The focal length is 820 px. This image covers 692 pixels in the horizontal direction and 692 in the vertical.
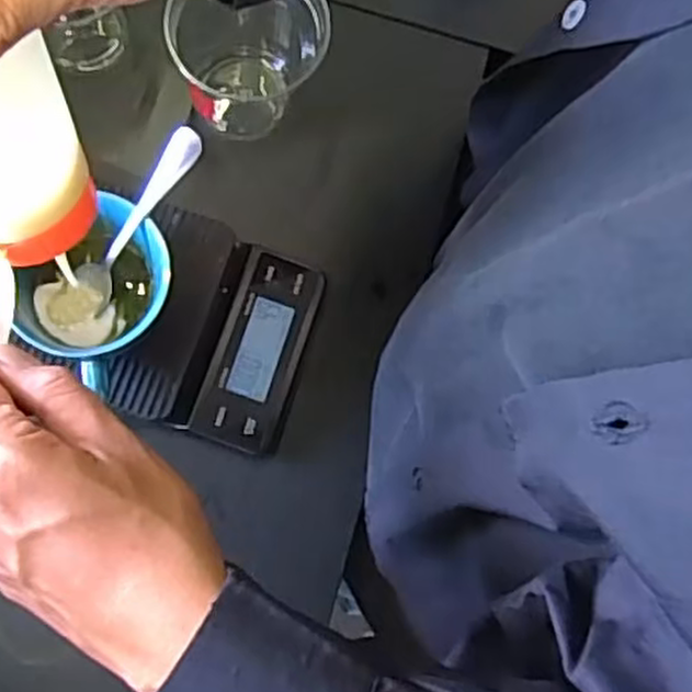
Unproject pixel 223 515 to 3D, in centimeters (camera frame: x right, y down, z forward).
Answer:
(-7.7, 10.5, 49.8)

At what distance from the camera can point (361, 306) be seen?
540 mm

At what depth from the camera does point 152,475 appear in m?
0.290

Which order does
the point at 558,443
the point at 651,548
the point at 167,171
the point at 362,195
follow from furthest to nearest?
1. the point at 362,195
2. the point at 167,171
3. the point at 558,443
4. the point at 651,548

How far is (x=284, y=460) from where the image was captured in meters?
0.515

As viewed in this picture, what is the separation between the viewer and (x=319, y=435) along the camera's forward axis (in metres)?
0.522

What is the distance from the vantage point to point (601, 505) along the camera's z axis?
9.38 inches

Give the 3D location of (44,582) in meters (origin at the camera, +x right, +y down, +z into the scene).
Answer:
(-0.105, 0.083, 0.271)

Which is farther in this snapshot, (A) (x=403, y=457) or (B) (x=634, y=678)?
(A) (x=403, y=457)

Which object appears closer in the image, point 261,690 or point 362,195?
point 261,690

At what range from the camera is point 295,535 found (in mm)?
502

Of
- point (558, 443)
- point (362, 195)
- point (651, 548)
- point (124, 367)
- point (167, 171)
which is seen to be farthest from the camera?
point (362, 195)

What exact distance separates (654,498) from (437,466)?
18.1cm

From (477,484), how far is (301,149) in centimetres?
28.1

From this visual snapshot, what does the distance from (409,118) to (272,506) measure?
281mm

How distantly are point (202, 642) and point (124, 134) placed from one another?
0.407m

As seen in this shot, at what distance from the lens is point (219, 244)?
0.512 metres

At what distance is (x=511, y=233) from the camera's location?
362 mm

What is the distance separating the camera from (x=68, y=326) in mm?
461

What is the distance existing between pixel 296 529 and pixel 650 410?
0.314 m

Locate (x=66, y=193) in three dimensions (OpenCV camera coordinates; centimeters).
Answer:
(-11.9, -6.5, 33.6)

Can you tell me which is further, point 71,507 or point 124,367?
point 124,367

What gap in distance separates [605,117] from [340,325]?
0.242 metres
